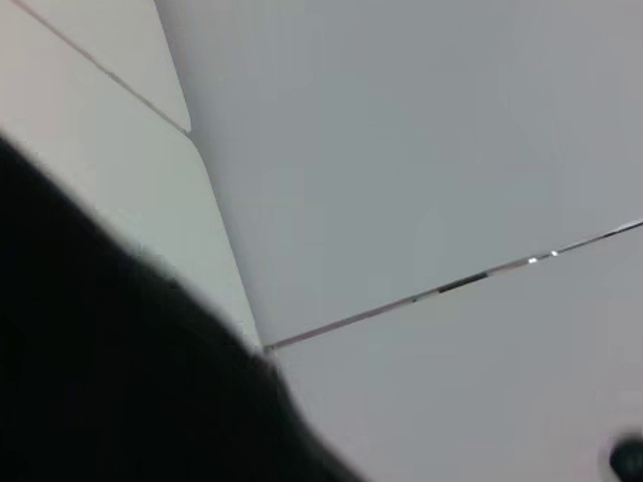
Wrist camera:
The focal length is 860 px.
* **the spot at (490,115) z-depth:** 70.7 cm.
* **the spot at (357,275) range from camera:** 71.9 cm.
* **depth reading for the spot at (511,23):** 70.9 cm.
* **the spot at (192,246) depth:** 61.7 cm.
